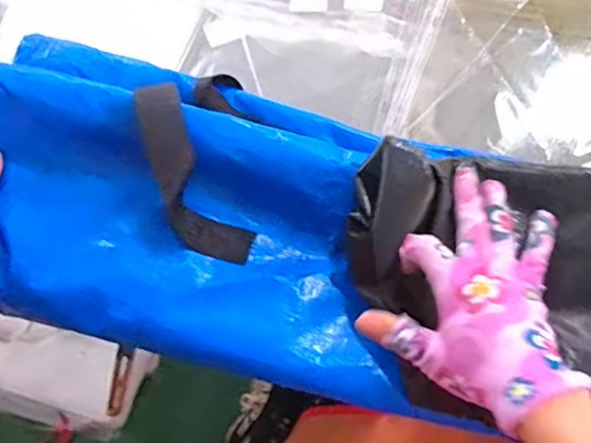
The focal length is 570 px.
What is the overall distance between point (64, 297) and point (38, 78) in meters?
0.167

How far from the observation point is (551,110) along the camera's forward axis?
51.3 centimetres

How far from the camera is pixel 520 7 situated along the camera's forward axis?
0.529m

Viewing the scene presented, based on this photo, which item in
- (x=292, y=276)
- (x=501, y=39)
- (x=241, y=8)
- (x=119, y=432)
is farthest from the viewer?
(x=119, y=432)

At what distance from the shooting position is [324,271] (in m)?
0.478

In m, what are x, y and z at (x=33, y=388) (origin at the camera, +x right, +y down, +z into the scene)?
(-0.394, 0.258, 1.040)

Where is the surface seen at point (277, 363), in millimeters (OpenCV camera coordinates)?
(-10, 106, 455)

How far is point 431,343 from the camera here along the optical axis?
37.6cm

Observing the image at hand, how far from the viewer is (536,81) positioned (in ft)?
1.719

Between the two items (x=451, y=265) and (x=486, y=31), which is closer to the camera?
(x=451, y=265)

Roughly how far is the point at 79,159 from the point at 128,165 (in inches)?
1.60

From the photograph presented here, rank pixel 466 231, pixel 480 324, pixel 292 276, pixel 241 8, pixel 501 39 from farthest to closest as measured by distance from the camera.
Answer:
pixel 241 8 → pixel 501 39 → pixel 292 276 → pixel 466 231 → pixel 480 324

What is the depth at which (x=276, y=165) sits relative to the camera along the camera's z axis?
482mm

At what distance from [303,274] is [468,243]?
0.142m

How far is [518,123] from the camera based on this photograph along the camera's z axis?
516mm

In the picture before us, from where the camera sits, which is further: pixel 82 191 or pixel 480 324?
pixel 82 191

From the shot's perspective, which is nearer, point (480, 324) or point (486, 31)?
point (480, 324)

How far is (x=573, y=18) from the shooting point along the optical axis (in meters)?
0.554

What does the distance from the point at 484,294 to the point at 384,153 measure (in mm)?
130

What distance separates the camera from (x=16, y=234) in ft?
1.639

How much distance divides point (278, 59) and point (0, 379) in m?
0.741

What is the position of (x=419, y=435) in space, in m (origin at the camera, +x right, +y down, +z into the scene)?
(0.101, 0.172, 0.464)

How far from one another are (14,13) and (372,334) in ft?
1.730
